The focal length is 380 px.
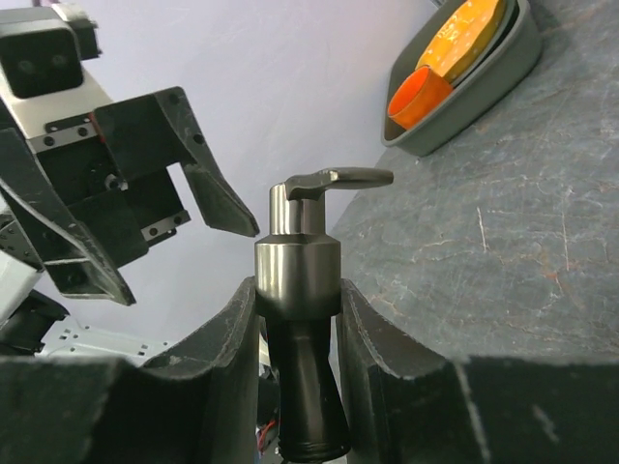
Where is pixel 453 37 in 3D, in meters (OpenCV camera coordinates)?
(0.260, -0.350, 0.670)

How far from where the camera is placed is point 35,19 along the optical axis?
211mm

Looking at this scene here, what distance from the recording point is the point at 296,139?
0.78 metres

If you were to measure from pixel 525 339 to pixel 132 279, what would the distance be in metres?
0.72

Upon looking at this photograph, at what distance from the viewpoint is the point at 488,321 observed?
332mm

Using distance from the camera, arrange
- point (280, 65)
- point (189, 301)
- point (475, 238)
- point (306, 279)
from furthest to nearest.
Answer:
point (189, 301) → point (280, 65) → point (475, 238) → point (306, 279)

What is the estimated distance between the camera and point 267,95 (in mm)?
747

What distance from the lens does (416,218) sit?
20.51 inches

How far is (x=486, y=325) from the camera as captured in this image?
0.33m

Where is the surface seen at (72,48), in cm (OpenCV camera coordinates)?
(-14.3, -11.2, 22.7)

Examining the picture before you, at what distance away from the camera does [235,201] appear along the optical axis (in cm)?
23.5

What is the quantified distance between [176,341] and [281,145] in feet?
1.59

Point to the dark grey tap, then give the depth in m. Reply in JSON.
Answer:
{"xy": [299, 266], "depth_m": 0.117}

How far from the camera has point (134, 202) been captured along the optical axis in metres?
0.27

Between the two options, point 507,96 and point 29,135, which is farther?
point 507,96

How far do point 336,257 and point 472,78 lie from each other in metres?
0.43

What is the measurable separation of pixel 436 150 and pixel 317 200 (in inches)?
19.55

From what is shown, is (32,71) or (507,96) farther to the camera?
(507,96)
